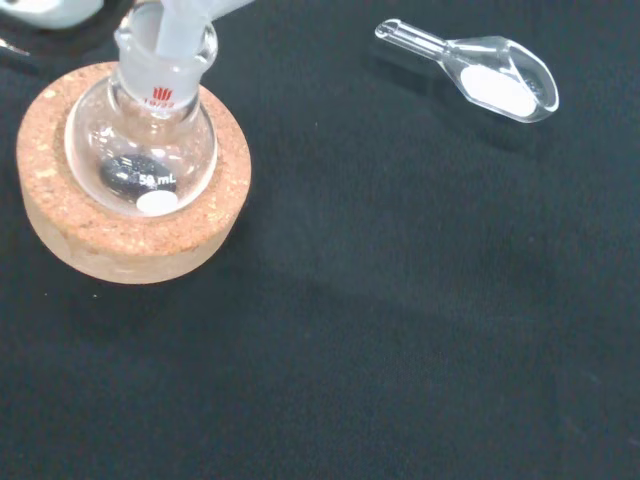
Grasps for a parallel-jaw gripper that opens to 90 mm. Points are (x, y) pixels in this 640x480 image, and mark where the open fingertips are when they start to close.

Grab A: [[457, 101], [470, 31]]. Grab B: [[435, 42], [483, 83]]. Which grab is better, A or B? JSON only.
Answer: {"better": "A", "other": "finger_hits_object"}

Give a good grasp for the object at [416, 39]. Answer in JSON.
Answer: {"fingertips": [[457, 113], [476, 25]]}

